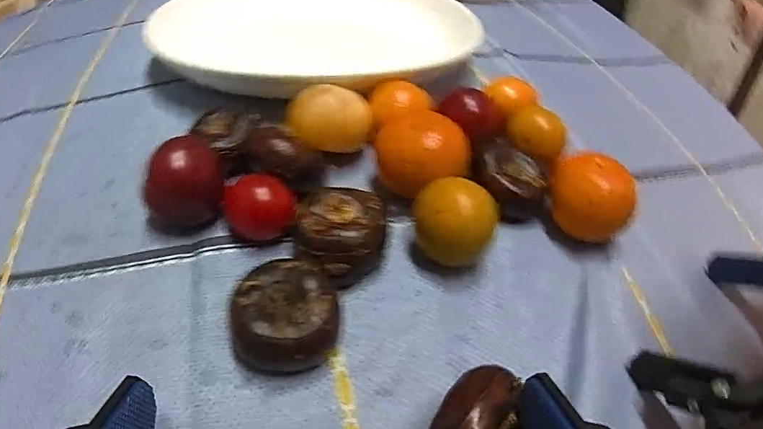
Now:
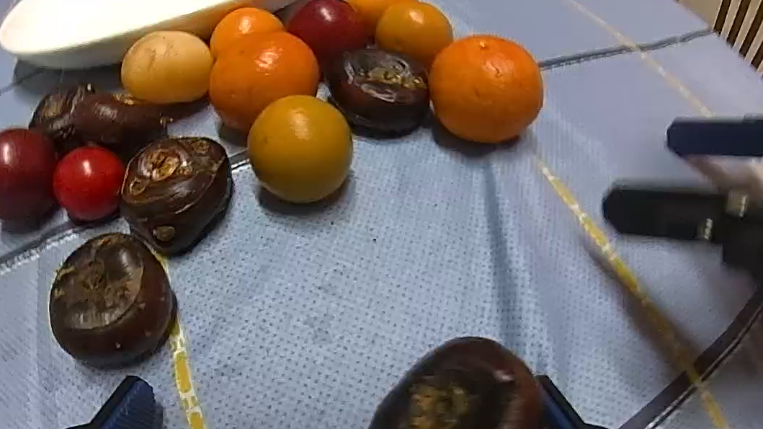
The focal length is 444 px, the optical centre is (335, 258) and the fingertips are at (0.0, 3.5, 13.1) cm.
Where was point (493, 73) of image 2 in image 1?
[606, 190]
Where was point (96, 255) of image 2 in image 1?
[284, 276]
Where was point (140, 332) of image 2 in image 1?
[317, 349]
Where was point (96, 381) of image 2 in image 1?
[256, 383]
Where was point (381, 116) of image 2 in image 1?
[508, 203]
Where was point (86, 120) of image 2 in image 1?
[265, 151]
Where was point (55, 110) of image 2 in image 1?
[217, 129]
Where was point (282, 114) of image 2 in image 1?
[451, 192]
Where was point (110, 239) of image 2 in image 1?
[299, 265]
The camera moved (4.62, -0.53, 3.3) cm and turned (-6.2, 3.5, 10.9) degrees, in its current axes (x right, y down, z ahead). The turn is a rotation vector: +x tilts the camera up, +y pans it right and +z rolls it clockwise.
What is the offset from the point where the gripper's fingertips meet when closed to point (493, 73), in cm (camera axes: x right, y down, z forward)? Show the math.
Match in image 1: (606, 190)
Lens distortion: too large to triangulate
Estimated depth ≈ 14.5 cm
Right of the camera ≈ 5.8 cm
Down from the camera ≈ -6.8 cm
From the fingertips = (right, down, depth) - fingertips = (5.8, -6.8, 14.5) - (0.0, 3.5, 13.1) = (5.8, -10.3, 1.4) cm
Between the fingers? no
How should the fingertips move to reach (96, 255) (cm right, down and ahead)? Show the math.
Match in image 1: (284, 276)
Lens distortion: too large to triangulate
Estimated depth ≈ 12.4 cm
Right of the camera ≈ -7.5 cm
Down from the camera ≈ -0.1 cm
From the fingertips = (right, down, depth) - fingertips = (-7.5, -0.1, 12.4) - (0.0, 3.5, 13.1) = (-7.5, -3.6, -0.7) cm
Between the fingers? no
